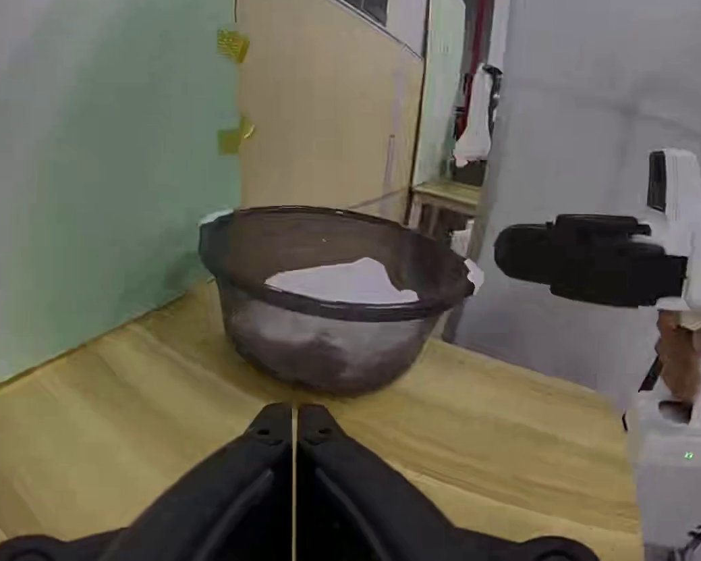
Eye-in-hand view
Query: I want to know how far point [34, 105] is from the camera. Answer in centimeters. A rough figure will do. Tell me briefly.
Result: The distance from the camera to point [34, 105] is 29 cm.
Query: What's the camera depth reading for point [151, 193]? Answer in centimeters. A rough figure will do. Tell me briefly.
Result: The z-distance from the camera to point [151, 193] is 49 cm.
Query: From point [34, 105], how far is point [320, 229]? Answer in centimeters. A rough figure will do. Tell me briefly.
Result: The vector from point [34, 105] to point [320, 229] has a length of 47 cm.
